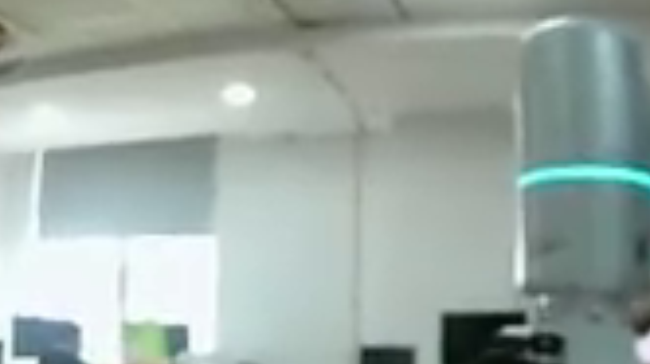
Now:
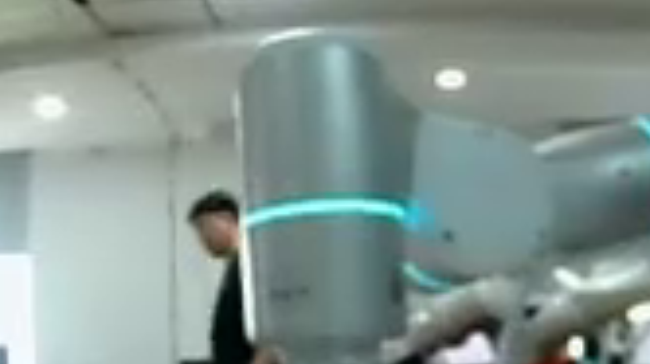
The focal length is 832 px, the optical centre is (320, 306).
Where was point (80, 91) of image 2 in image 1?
[268, 80]
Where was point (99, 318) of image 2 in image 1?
[282, 301]
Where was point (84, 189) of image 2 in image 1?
[270, 175]
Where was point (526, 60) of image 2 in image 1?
out of view
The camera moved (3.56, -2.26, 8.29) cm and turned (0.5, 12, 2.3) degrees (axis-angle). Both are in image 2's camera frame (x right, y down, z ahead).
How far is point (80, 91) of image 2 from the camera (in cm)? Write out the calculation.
In image 1: (268, 80)
Lens distortion: too large to triangulate
Depth ~ 435.7 cm
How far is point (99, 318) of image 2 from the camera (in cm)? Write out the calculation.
In image 1: (282, 301)
Lens distortion: small
Corrected for the turn = (282, 301) rotated by (-0.5, -12, -2.3) degrees = (103, 313)
Shift in y = 313 - 318 = -5 px, too small to triangulate
Depth ~ 479.3 cm
